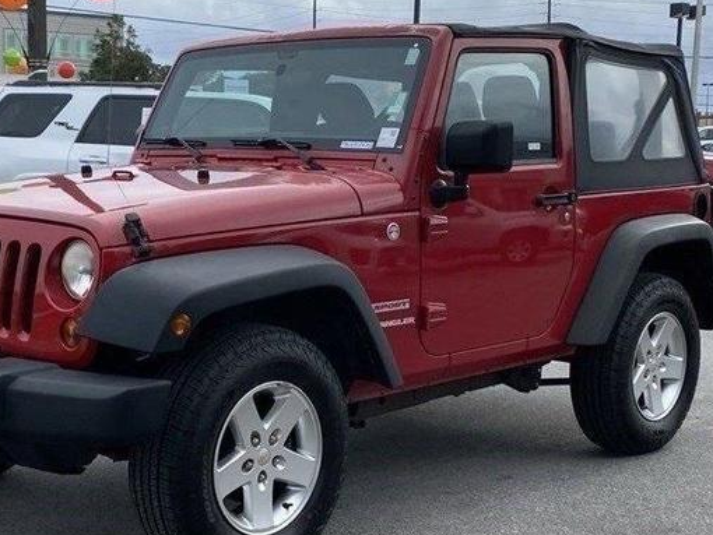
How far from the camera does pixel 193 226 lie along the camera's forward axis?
395 centimetres

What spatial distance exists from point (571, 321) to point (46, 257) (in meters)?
2.51

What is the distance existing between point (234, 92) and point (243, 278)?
1723 mm

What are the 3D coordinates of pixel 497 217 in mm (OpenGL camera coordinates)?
(548, 196, -4953)

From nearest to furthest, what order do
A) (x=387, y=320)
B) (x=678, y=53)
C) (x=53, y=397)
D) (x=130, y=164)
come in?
(x=53, y=397) → (x=387, y=320) → (x=130, y=164) → (x=678, y=53)

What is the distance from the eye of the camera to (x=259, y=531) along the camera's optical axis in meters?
4.05

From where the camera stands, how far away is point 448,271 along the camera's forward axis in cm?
474

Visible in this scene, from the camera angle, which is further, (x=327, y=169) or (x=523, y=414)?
(x=523, y=414)

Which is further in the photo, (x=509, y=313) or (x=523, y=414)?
(x=523, y=414)

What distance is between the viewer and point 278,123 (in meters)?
5.03

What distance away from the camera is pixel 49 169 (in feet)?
38.1

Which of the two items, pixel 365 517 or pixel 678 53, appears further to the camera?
pixel 678 53

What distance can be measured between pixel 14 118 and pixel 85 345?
8864 mm

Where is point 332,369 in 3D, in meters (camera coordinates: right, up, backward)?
(-0.08, -0.34, -4.23)

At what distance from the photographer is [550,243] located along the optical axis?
17.2 feet

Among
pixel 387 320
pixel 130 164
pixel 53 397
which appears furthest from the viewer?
pixel 130 164

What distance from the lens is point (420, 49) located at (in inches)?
192

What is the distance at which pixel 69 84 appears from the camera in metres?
12.2

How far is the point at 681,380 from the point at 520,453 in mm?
873

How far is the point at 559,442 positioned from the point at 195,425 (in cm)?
281

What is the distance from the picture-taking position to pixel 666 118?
6.14 meters

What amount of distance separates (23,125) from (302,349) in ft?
28.4

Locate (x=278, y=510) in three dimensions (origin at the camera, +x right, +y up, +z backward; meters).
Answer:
(-0.26, -0.81, -4.16)
